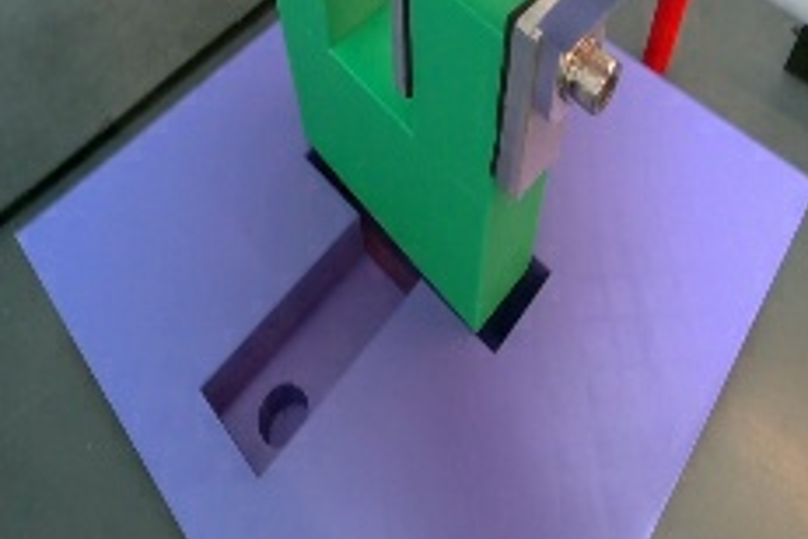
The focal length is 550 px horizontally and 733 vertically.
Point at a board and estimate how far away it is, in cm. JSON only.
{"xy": [613, 400], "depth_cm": 18.1}
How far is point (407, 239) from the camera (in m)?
0.202
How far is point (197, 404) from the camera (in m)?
0.184
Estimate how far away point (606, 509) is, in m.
0.166
